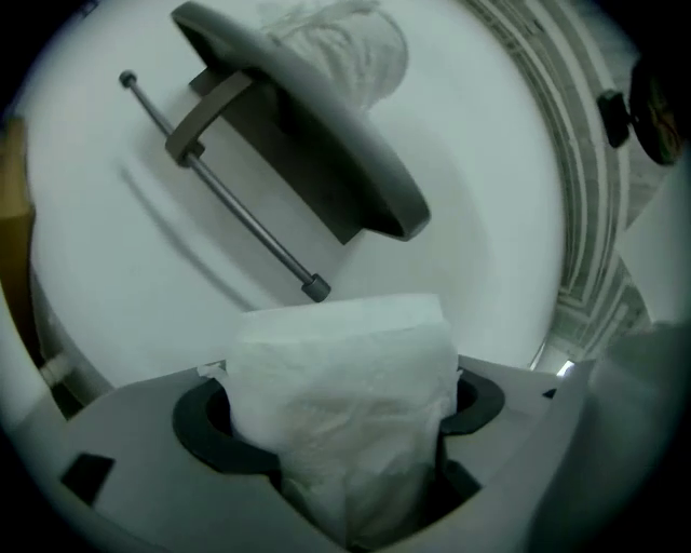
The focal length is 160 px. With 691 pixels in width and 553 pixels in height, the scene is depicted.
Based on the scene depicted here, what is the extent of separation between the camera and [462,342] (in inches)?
12.50

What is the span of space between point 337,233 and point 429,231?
0.433 ft

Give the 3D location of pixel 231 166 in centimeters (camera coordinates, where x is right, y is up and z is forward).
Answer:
(-11.8, 11.2, 13.2)

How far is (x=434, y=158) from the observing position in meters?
0.186

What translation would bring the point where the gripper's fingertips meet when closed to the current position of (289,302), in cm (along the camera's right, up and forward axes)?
(-7.3, 1.9, 7.5)

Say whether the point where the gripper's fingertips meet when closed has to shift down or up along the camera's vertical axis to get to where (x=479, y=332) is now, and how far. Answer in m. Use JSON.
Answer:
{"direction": "down", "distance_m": 0.097}

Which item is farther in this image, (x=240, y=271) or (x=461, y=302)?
(x=461, y=302)

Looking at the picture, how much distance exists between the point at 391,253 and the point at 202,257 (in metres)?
0.225

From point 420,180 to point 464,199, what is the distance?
98 millimetres

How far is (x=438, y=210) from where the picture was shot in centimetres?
20.8

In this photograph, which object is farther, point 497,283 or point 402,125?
point 497,283

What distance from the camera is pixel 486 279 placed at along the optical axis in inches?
11.18

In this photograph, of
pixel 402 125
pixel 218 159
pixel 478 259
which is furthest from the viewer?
pixel 478 259

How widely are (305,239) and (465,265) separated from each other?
0.887 feet

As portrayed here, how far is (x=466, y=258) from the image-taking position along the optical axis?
0.247 meters

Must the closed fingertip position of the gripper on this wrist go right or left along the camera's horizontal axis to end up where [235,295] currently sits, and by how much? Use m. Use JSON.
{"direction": "left", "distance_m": 0.133}

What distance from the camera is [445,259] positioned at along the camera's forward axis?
232 mm

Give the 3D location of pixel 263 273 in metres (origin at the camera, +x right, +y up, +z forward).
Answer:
(-0.090, 0.000, 0.170)

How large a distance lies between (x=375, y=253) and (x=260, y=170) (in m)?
0.160

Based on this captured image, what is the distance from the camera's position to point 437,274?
0.771 ft

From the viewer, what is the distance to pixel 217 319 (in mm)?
166

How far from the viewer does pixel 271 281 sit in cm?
17.4

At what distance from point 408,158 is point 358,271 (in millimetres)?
163

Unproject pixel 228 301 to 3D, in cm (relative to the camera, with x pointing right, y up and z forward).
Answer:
(-13.6, -3.3, 16.6)

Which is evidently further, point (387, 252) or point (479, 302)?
point (479, 302)

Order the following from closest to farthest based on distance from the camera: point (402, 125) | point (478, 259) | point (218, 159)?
point (218, 159)
point (402, 125)
point (478, 259)

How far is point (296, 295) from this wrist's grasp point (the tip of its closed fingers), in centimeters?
10.3
